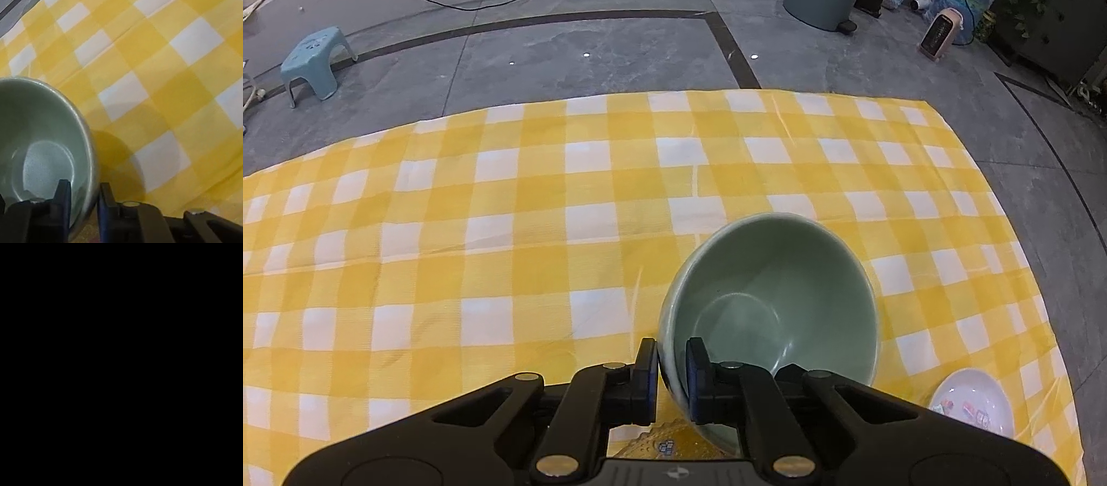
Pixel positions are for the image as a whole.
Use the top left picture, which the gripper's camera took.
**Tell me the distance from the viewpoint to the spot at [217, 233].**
Seen from the camera, the spot at [217, 233] lies at a depth of 3.3in.

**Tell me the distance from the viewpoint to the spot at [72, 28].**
Seen from the camera, the spot at [72, 28] lies at a depth of 10.3in.

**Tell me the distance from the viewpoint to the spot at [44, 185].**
Seen from the camera, the spot at [44, 185] lies at a depth of 6.5in.

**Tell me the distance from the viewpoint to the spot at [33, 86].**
Seen from the camera, the spot at [33, 86] lies at a depth of 5.5in.

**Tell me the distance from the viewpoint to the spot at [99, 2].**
Seen from the camera, the spot at [99, 2] lies at a depth of 10.2in.

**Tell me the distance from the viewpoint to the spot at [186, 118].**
Seen from the camera, the spot at [186, 118] lies at a depth of 7.1in.

